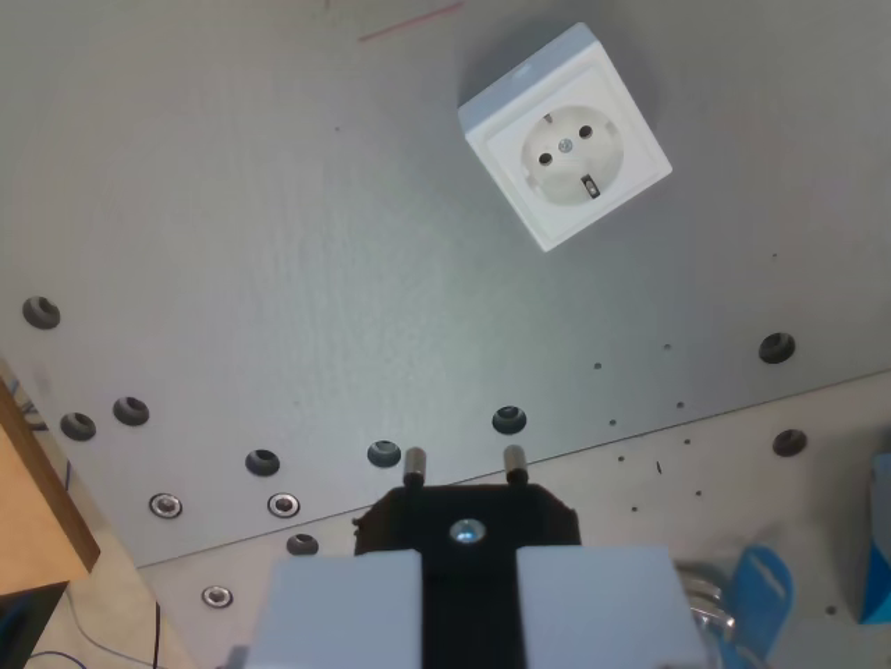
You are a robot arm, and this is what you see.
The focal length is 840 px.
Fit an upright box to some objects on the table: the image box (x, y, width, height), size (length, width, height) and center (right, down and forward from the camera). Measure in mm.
white power socket: [459, 24, 212, 227], [62, 59, 50], [47, -82, 350] mm

